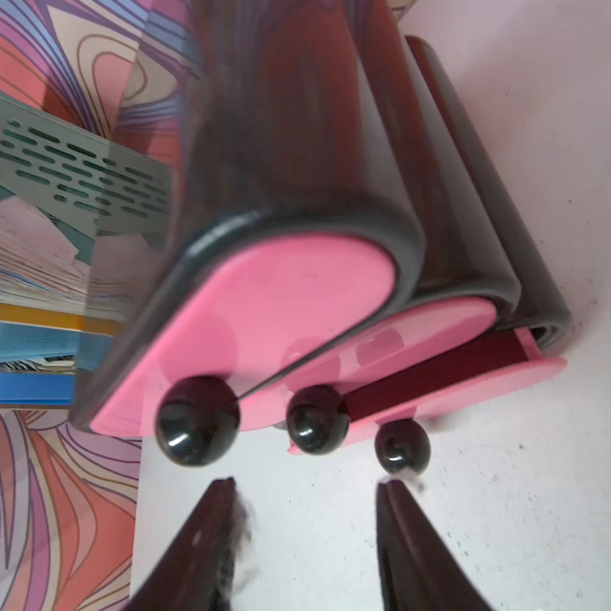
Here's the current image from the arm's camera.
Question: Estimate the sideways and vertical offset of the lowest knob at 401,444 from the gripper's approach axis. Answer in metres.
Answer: You'd move 0.045 m right and 0.052 m down.

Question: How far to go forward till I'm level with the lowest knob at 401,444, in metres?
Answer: Roughly 0.067 m.

